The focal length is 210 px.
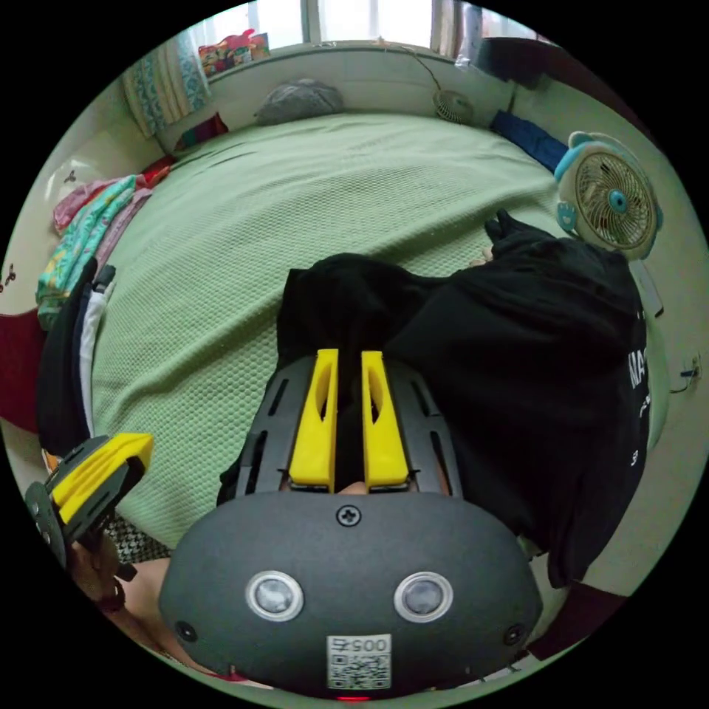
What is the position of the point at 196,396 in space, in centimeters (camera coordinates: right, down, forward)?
(-15.1, 3.5, 15.8)

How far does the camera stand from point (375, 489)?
0.06 meters

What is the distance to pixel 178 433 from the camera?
0.15 m

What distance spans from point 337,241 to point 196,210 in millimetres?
305

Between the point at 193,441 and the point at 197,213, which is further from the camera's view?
the point at 197,213

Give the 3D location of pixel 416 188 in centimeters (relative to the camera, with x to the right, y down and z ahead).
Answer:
(8.6, -24.3, 23.0)

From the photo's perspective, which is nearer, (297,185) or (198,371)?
(198,371)

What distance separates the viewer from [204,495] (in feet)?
0.43

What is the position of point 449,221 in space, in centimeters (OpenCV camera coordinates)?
(10.0, -14.7, 18.0)

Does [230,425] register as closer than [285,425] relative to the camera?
No

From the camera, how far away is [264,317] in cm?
17.1

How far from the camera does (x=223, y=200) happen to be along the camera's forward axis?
9.64 inches

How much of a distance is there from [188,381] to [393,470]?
0.20 m

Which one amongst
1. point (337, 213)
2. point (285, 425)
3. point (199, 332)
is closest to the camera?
point (285, 425)

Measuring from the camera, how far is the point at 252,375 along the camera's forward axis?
6.34 inches

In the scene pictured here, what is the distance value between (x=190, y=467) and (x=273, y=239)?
0.842ft

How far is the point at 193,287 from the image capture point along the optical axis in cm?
19.1

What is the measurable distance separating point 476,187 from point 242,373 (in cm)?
41.4

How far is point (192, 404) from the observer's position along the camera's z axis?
0.512 feet

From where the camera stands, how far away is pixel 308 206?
0.726ft

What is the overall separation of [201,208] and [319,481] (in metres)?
0.45

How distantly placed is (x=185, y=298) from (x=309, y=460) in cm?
24.6

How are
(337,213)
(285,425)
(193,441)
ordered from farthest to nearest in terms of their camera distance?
(337,213) > (193,441) > (285,425)
